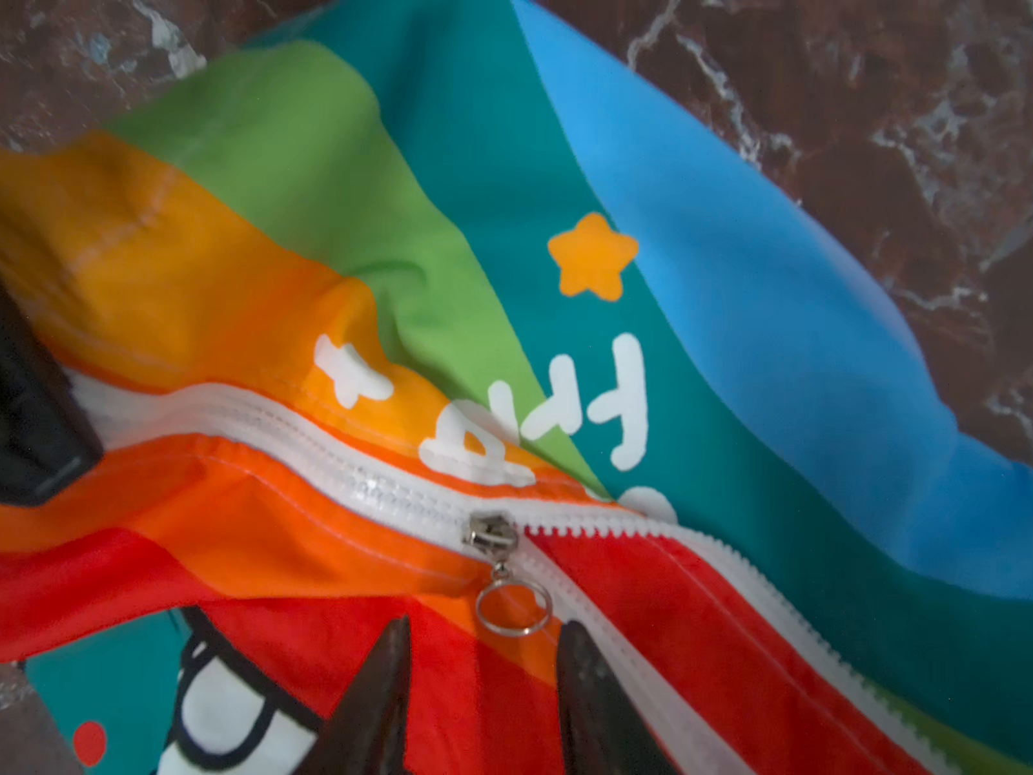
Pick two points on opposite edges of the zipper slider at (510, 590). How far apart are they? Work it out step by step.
Physical size ≈ 3.4 cm
Opposite edges: (496, 512), (519, 637)
Size in pixels = √((519 - 496)² + (637 - 512)²) = 127 px
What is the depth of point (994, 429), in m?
0.136
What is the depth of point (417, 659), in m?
0.112
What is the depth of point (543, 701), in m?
0.114
